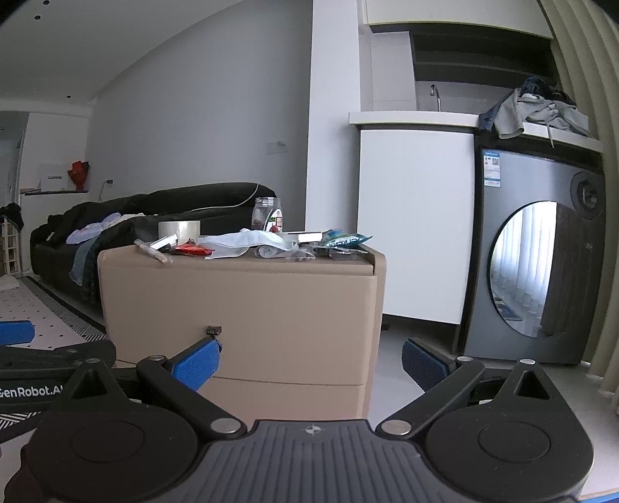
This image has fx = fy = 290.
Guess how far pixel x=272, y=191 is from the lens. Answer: 1.85 m
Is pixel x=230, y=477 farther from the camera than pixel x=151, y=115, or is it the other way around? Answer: Pixel x=151, y=115
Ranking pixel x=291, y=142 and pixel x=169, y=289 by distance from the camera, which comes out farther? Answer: Pixel x=291, y=142
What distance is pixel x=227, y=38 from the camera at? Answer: 1.81 m
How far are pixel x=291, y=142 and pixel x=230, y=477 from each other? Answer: 2.00 m
